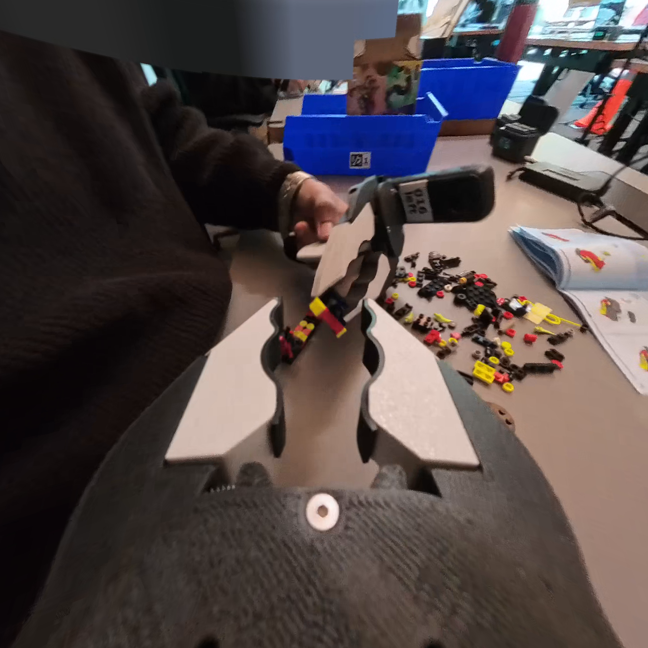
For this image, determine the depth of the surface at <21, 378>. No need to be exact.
6 inches
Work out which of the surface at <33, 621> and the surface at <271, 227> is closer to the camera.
the surface at <33, 621>
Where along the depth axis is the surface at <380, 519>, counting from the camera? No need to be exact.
2 inches
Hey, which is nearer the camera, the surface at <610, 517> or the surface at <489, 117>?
the surface at <610, 517>
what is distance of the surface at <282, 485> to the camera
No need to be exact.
8 inches
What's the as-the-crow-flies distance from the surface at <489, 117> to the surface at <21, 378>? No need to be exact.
40 inches
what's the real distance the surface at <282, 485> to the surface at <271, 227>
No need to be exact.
11 inches
